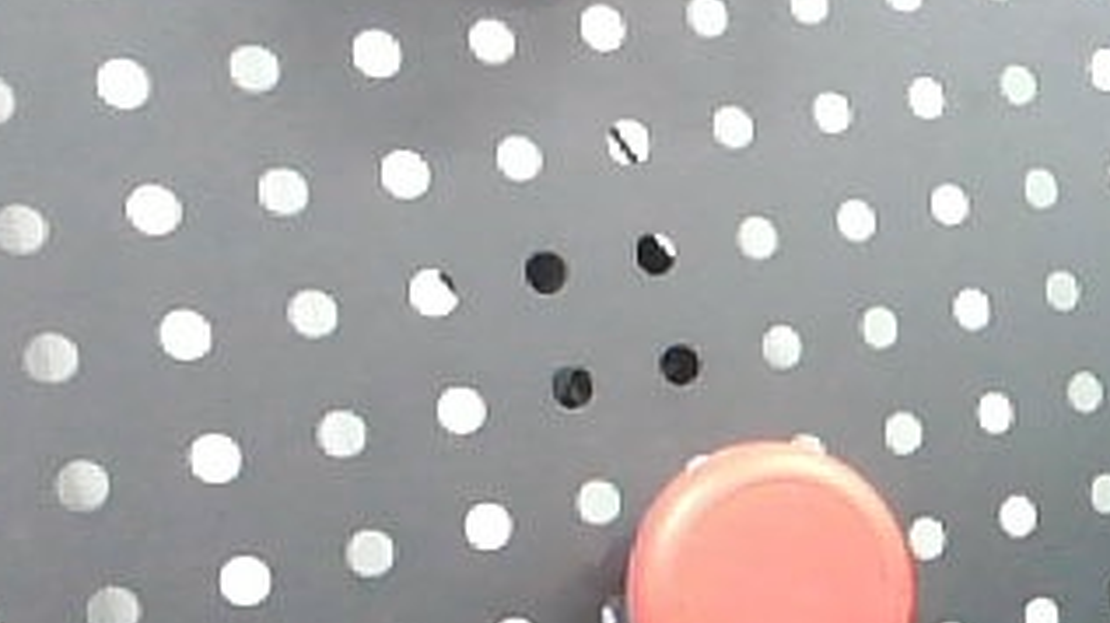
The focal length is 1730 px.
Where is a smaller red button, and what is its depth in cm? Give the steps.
Location: (772, 593)
Edge pixels: (625, 589), (915, 589)
Span in pixels = 915 - 625 = 290 px
True span ~ 3.9 cm
Depth = focal length * true span / span in pixels = 1730 * 3.9 / 290 = 23.3 cm
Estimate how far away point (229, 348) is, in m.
0.216
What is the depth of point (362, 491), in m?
0.222
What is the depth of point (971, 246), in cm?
25.2
